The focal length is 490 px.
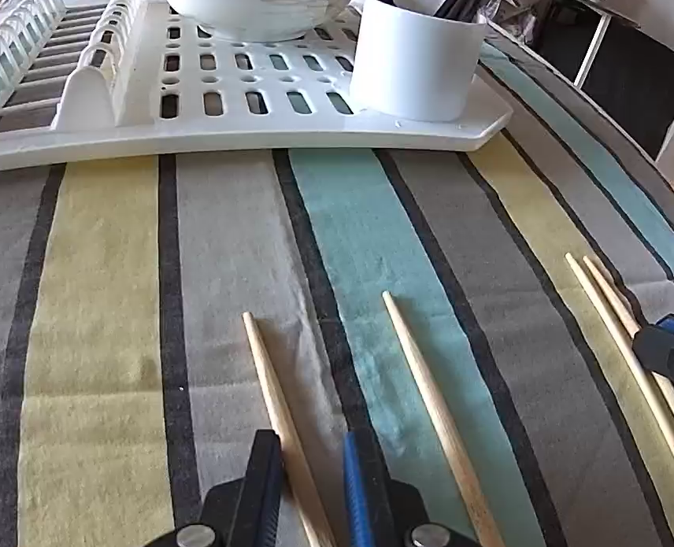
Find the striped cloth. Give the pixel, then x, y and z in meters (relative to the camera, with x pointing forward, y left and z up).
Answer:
[97,282], at (0.152, 0.082, -0.002)

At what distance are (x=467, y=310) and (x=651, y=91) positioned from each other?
6.385ft

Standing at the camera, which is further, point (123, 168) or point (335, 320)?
point (123, 168)

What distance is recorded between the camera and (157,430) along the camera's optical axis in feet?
0.399

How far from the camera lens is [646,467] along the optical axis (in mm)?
143

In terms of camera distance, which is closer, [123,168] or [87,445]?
[87,445]

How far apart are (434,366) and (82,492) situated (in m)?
0.114

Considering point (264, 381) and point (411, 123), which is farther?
point (411, 123)

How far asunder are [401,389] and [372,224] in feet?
0.251

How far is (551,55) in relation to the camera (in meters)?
1.483

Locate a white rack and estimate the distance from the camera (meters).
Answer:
(128, 124), 0.208 meters

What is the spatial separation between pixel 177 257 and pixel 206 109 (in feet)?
0.335

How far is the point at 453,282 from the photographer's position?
18.5 centimetres

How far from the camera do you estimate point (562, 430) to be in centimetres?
14.8

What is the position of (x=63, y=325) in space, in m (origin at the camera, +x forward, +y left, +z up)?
(0.138, 0.088, -0.015)

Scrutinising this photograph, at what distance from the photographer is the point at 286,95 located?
0.253 m

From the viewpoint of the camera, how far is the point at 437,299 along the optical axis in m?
0.177

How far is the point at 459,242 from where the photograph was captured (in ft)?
0.667

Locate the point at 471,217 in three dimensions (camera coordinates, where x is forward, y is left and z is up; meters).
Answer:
(0.218, -0.062, 0.026)
